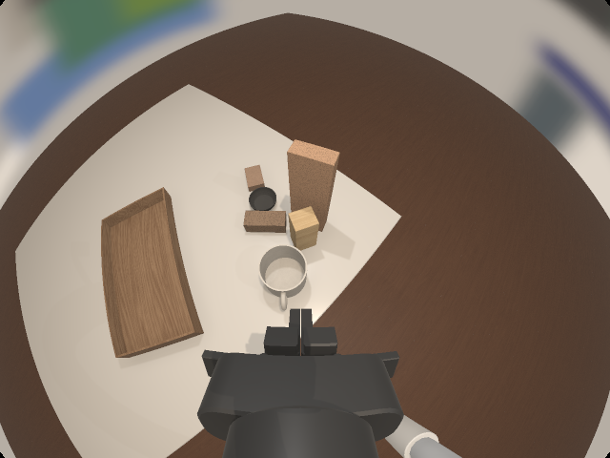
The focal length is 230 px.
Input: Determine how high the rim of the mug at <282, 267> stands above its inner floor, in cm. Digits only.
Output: 7
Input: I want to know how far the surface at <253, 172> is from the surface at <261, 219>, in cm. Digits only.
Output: 16
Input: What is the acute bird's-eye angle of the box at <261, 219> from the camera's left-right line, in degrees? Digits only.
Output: 1
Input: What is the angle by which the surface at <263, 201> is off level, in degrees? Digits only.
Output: 0
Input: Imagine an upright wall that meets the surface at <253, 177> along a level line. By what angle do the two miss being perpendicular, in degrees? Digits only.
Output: 0
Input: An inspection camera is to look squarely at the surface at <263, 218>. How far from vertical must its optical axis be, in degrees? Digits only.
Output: 0
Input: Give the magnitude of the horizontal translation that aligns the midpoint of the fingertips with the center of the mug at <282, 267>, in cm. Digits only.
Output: 13
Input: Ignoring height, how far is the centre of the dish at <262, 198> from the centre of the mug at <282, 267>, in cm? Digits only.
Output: 20
